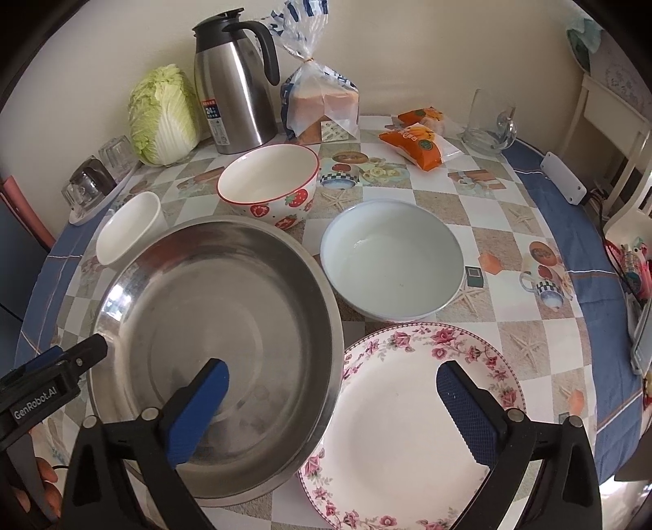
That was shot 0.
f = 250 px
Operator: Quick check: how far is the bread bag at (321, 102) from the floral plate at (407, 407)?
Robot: 39.6 centimetres
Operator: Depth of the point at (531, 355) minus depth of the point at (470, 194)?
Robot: -11.3 centimetres
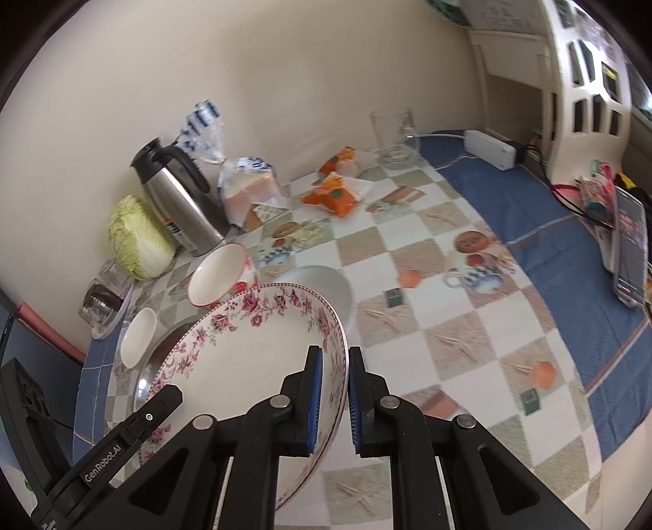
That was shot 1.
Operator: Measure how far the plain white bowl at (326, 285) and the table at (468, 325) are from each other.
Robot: 16.7 centimetres
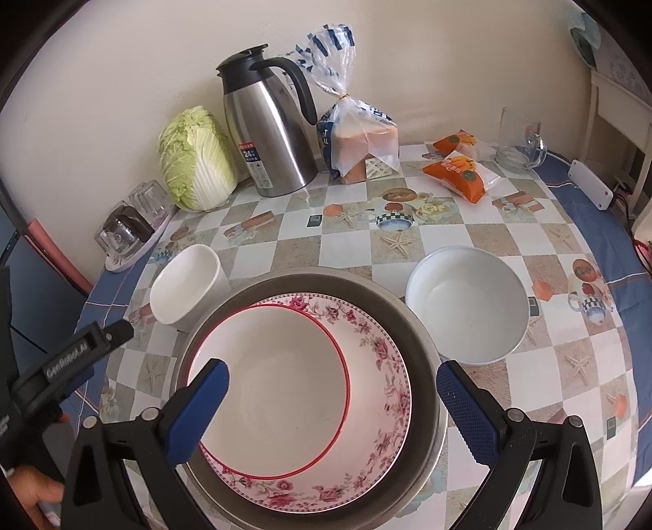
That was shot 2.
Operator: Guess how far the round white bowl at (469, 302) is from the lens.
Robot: 21.7 centimetres
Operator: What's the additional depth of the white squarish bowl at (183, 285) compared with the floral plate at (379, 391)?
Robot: 13.8 centimetres
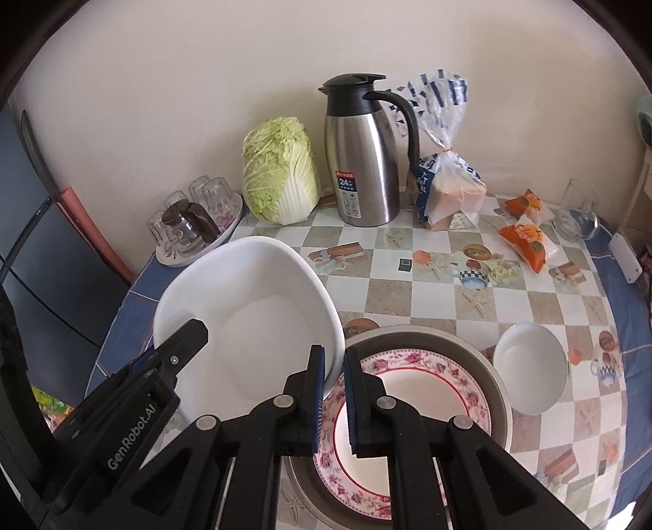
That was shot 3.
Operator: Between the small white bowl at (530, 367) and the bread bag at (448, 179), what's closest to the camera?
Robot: the small white bowl
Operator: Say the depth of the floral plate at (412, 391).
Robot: 25.1 centimetres
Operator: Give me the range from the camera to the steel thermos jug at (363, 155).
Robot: 36.4 centimetres
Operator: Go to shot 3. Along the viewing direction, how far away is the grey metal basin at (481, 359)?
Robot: 22.3 centimetres
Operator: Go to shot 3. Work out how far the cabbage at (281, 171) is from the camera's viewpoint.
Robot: 38.7 centimetres
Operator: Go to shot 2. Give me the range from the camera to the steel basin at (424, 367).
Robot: 16.3 centimetres
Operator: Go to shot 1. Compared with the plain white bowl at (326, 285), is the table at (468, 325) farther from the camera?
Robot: no
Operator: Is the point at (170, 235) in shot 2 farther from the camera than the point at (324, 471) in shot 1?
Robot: yes
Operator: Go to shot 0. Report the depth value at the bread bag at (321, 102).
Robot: 29.6 centimetres
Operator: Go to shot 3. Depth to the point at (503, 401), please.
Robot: 19.3 centimetres
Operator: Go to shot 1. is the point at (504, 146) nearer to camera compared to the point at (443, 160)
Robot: yes
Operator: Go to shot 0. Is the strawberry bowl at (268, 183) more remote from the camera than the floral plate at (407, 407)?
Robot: yes
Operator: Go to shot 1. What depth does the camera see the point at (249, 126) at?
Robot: 45.3 centimetres
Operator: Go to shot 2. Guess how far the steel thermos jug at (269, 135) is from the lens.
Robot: 34.7 centimetres
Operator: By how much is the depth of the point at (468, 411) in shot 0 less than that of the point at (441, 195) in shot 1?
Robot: 29.5 centimetres
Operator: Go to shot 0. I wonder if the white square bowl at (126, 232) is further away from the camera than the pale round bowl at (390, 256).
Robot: yes
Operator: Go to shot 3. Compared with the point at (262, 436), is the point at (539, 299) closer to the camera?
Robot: no
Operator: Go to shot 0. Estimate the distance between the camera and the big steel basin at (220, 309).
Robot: 20.1 centimetres
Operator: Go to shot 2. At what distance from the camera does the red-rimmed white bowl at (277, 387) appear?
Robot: 20.4 centimetres
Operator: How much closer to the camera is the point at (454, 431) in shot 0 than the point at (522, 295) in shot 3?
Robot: 15.5 centimetres
